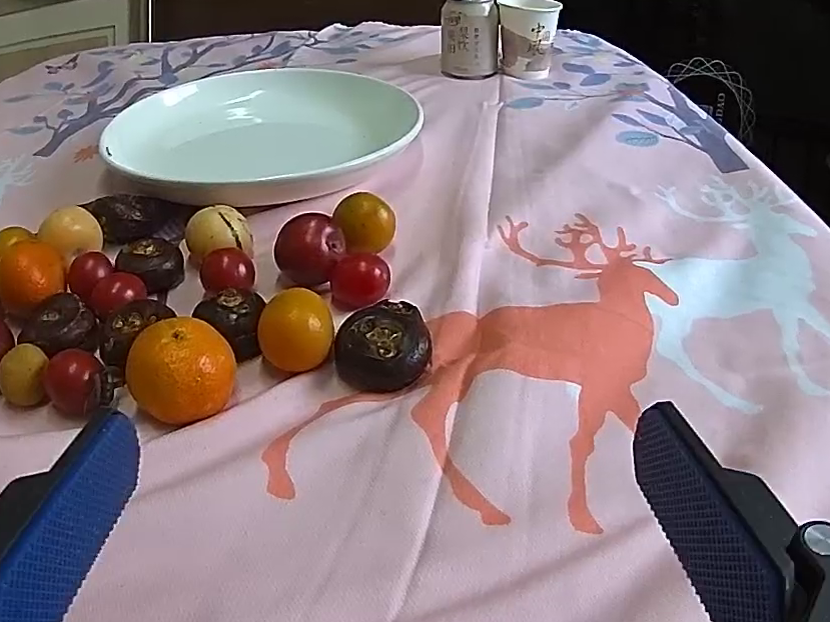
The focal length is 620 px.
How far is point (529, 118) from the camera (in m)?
0.545
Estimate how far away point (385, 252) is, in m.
0.370
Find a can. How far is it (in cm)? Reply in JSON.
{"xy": [466, 14], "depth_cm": 63.8}
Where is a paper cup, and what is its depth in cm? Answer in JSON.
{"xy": [527, 18], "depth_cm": 62.6}
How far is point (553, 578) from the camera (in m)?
0.172
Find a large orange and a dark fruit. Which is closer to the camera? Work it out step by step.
Large orange: pixel (182, 361), depth ≈ 23.3 cm
Dark fruit: pixel (382, 343), depth ≈ 26.7 cm
Compare the depths: 23.3 < 26.7
Answer: large orange
